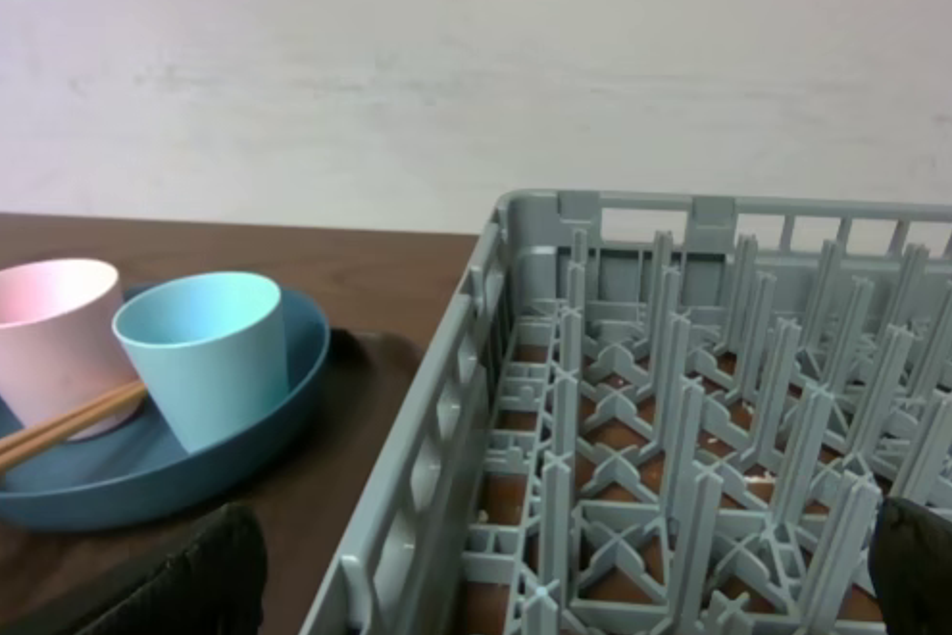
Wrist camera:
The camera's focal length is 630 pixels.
1. Which side edge of the image is the pegged grey rack at (685,451) close to, left or right?
right
2. Suppose the light blue cup is slid to the left in the camera's view while the gripper stays still. Relative to the gripper, is the light blue cup moving toward it or away from it?
away from it
